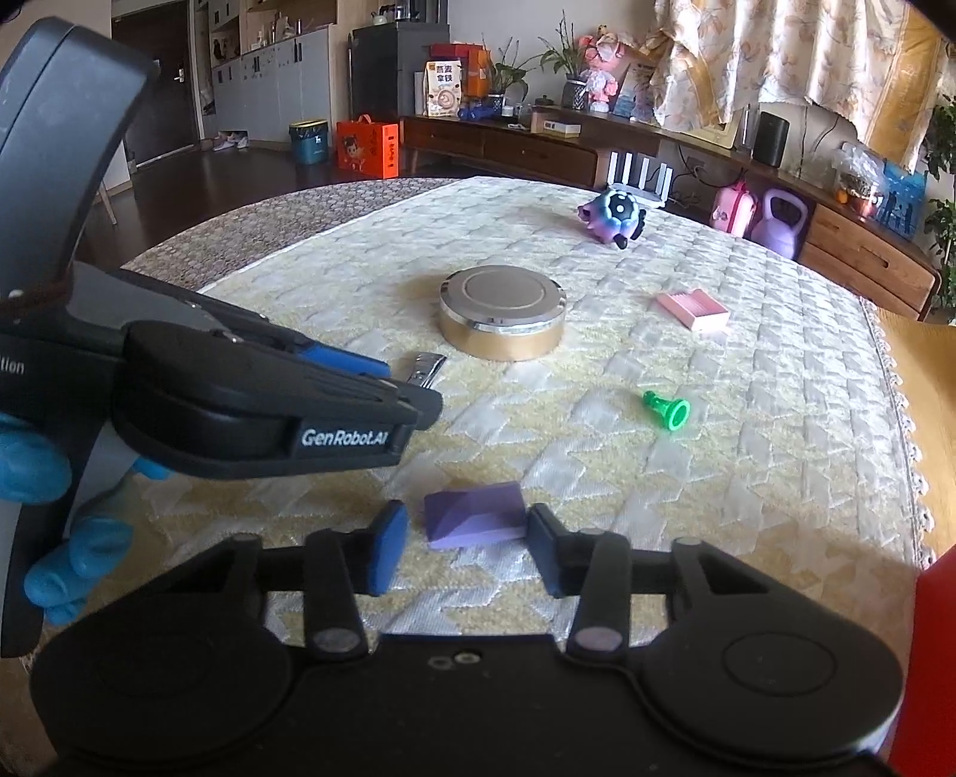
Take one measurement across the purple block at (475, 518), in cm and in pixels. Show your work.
Actual size ≈ 2.2 cm
Endpoints: (471, 488), (479, 546)
Apparent size = sqrt((479 - 471)^2 + (546 - 488)^2) = 59 px
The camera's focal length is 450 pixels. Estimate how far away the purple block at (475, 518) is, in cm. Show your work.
Distance = focal length * actual size / apparent size = 450 * 2.2 / 59 = 16.8 cm
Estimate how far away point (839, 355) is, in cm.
27.7
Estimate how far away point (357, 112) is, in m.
2.20
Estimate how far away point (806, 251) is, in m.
1.10
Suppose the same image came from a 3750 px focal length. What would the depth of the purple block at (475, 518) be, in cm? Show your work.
Distance = focal length * actual size / apparent size = 3750 * 2.2 / 59 = 139.8 cm
